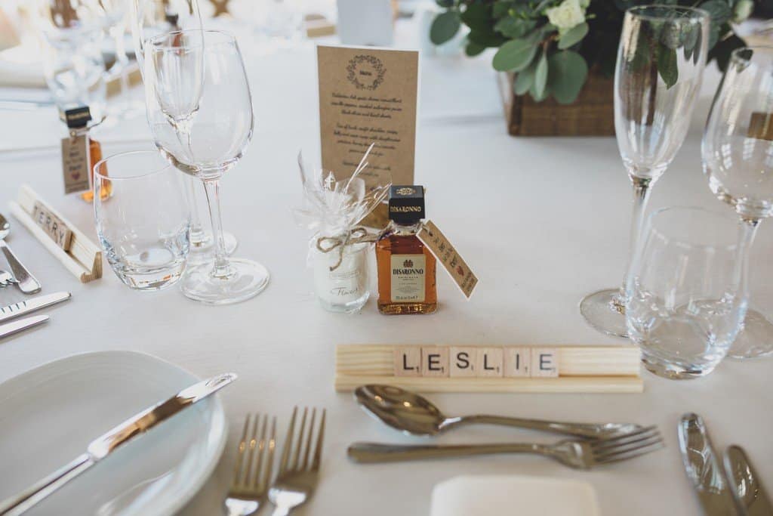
- The kraft paper menu card near (368, 114) vs the silver spoon near (435, 421), which is nearer the lens? Reply in plain English.
- Going with the silver spoon.
- The spot at pixel (91, 295) vs the wooden scrabble tile holder near (562, 381), which is nearer the lens? Reply in plain English.
- Going with the wooden scrabble tile holder near (562, 381).
- The spot at pixel (382, 305) vs the silver fork near (555, 452), which is nearer the lens? Reply in plain English.
- Going with the silver fork near (555, 452).
